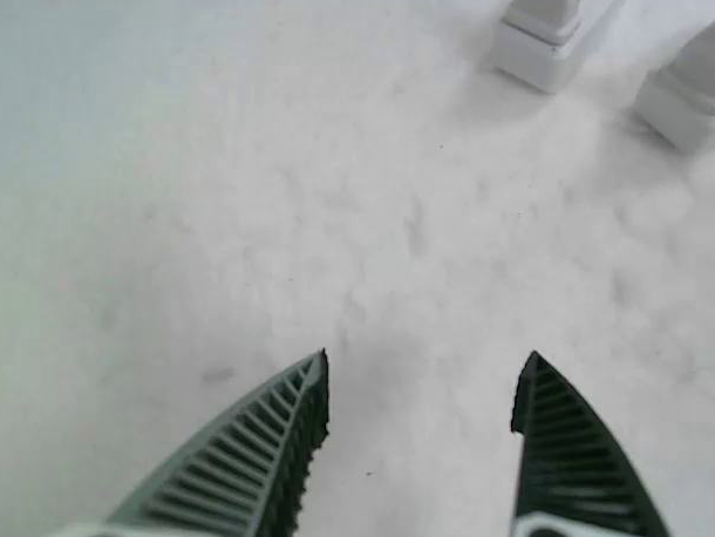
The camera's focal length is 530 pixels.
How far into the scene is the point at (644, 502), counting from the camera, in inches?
Somewhere near 3.2 in.
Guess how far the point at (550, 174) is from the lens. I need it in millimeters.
The depth is 182 mm.
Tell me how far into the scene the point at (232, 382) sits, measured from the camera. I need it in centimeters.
The depth is 19.0 cm.
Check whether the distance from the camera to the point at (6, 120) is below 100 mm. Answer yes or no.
No.
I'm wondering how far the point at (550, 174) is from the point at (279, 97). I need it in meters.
That's roughly 0.113 m.
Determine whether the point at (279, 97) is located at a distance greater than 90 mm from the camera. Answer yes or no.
Yes.
